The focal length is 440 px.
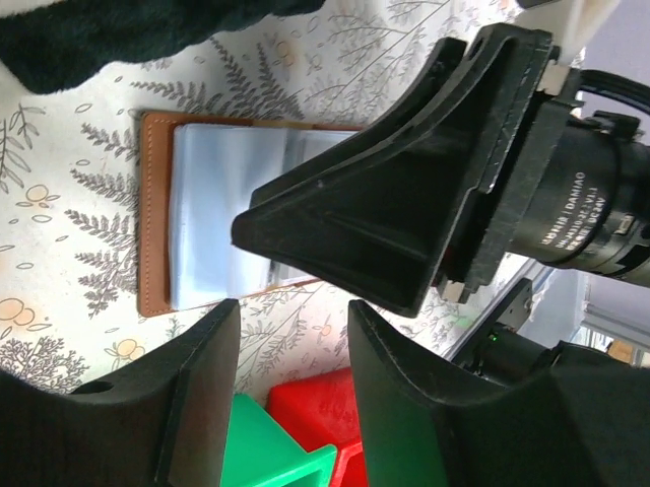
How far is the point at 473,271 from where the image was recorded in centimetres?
16.5

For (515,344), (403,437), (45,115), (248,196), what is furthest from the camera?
(515,344)

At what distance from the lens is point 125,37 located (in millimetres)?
117

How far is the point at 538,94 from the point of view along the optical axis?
0.14m

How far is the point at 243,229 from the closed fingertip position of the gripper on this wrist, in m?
0.04

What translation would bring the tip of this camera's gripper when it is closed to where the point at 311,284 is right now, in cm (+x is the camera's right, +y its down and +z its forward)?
(0.0, 0.8, 15.5)

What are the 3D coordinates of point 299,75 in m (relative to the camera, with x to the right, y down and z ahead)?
(-0.015, -0.094, 0.244)

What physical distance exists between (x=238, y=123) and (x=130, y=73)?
0.06m

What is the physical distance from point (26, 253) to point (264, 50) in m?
0.15

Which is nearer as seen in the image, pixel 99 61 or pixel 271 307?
pixel 99 61

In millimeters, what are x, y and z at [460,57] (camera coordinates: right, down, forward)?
(58, -79, 189)

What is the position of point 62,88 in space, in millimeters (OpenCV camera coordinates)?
(-76, -45, 122)

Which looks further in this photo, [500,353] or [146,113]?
[500,353]

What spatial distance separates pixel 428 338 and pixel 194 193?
12.15 inches

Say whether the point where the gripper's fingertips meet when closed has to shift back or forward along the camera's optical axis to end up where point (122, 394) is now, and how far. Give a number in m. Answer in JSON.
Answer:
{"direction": "back", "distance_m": 0.086}

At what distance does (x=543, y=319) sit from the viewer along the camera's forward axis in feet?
2.14

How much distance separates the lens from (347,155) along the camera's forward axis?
0.19 m

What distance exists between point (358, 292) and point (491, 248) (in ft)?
0.17

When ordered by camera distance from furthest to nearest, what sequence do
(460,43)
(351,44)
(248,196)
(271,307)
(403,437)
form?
(271,307) > (351,44) > (248,196) > (460,43) > (403,437)

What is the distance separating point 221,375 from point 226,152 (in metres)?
0.14

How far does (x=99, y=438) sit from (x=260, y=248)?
0.424 feet

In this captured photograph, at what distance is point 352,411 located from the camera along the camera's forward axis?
0.29 metres

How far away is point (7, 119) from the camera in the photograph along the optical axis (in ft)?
0.53

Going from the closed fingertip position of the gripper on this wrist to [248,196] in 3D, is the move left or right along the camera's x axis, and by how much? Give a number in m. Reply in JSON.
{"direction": "left", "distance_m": 0.031}

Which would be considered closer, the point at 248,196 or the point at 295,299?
the point at 248,196

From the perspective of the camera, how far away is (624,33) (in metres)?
0.51

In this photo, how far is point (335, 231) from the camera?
170 millimetres
